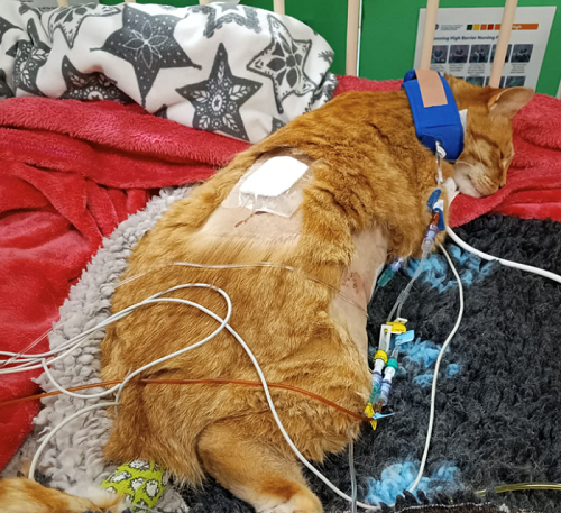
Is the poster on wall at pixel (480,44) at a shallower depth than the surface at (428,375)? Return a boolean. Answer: false
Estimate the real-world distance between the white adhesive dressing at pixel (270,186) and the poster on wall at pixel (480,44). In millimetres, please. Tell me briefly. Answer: 455 mm
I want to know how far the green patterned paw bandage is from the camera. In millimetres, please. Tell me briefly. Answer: Approximately 597 mm.
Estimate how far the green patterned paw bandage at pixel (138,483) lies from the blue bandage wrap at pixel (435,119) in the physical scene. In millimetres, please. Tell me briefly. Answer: approx 467 mm
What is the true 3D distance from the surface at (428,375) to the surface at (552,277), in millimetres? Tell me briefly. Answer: Around 179 mm, point to point.
